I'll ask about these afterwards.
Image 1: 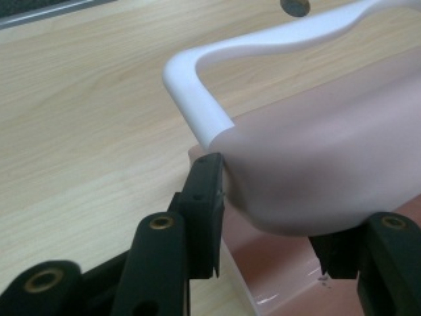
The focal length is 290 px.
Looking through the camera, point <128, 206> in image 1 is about 32.9 centimeters away.
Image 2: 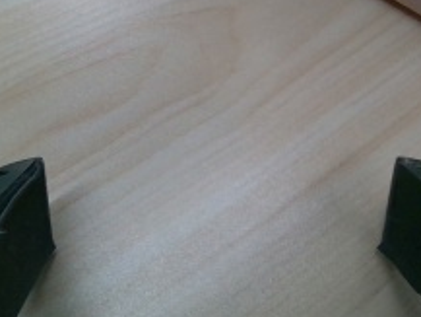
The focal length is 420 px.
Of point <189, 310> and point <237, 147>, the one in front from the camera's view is point <189, 310>.
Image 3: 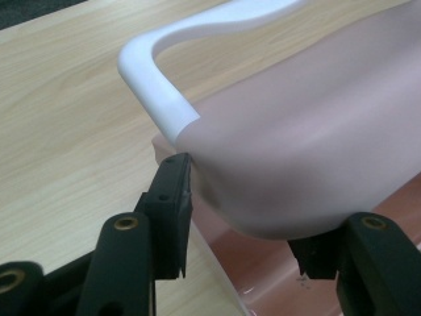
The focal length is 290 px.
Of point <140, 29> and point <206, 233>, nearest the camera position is point <206, 233>.
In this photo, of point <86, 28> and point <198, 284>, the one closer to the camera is point <198, 284>.
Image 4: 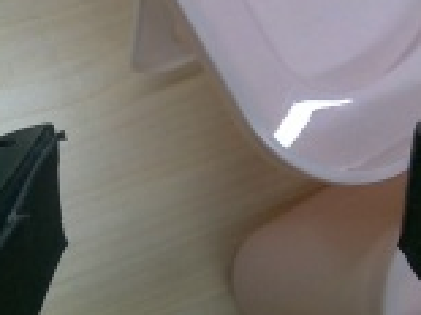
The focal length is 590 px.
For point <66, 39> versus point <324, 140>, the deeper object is point <66, 39>.
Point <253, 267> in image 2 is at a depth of 10.1 centimeters.
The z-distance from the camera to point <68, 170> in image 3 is 32.4 centimeters.
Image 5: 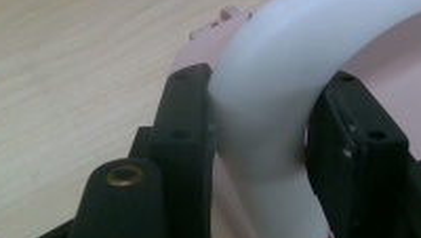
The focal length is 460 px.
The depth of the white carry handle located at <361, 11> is 9.3 centimeters.
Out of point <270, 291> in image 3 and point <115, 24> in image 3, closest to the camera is point <270, 291> in image 3.
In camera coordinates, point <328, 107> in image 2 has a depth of 12.5 centimeters.
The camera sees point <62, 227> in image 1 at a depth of 31.7 centimeters.
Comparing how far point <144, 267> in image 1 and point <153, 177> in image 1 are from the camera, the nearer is point <144, 267> in image 1.
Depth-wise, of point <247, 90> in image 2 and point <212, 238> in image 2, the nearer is point <212, 238> in image 2.
